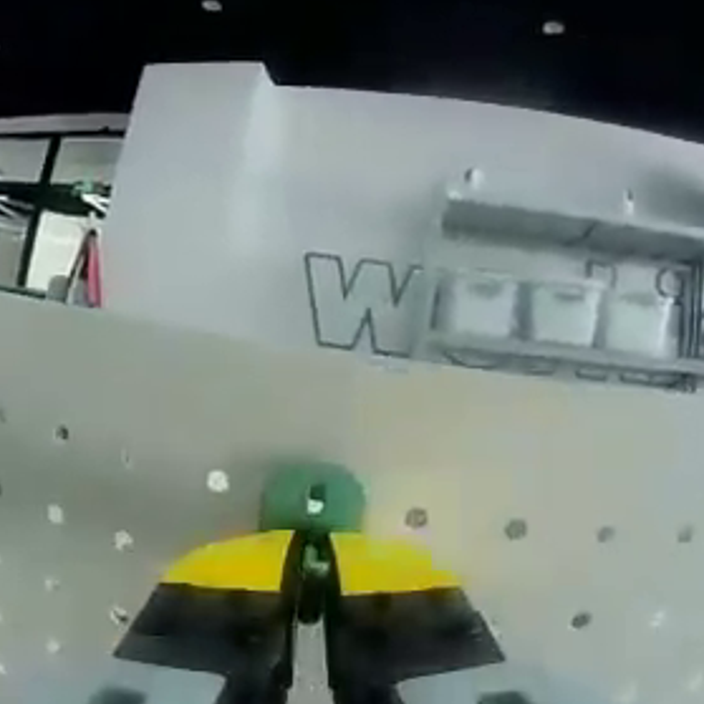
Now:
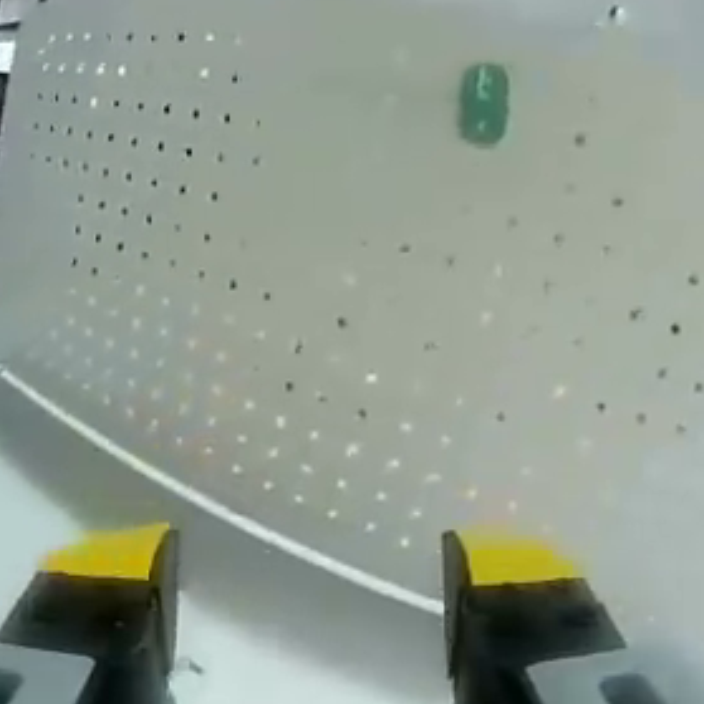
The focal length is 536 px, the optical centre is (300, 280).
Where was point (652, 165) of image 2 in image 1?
[639, 620]
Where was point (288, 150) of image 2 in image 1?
out of view
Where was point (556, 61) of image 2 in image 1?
[471, 474]
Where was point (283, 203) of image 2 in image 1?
[5, 658]
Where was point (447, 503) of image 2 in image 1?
out of view
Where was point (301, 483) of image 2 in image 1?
out of view
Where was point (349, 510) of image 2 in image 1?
out of view
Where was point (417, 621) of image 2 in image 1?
out of view
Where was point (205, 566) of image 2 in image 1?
out of view
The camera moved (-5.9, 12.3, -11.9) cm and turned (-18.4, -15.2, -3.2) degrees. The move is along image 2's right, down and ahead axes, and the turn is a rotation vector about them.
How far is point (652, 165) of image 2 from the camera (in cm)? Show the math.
Same point in image 1: (639, 620)
Lens distortion: too large to triangulate
Depth by eye: about 21.9 cm
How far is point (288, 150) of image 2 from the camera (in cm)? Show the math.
Same point in image 1: out of view, so can't triangulate
Depth by eye: about 30.6 cm
